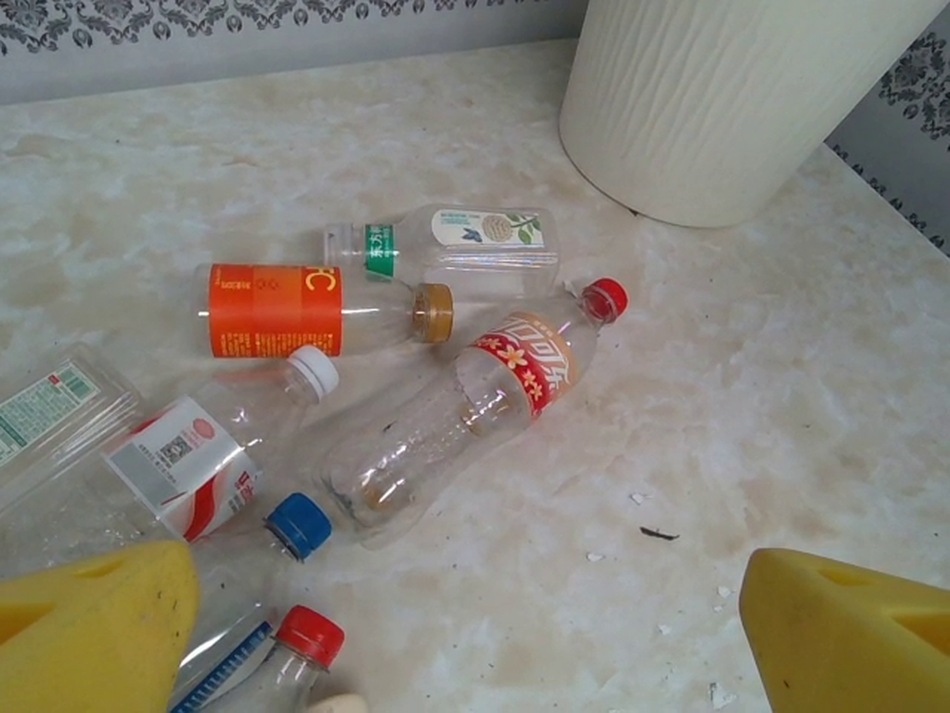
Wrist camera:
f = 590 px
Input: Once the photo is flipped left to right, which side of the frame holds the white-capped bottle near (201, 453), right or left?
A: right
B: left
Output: A: right
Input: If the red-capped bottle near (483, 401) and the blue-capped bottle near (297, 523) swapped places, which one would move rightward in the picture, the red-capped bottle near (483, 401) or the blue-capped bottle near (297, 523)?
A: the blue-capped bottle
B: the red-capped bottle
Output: A: the blue-capped bottle
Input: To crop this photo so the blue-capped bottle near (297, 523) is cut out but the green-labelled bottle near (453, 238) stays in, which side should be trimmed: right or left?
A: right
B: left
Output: B: left
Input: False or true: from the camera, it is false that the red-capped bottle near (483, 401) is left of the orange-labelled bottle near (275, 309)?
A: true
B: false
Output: A: true
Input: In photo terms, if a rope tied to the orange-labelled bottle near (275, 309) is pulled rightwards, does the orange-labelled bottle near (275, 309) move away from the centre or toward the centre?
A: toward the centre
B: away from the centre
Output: A: toward the centre
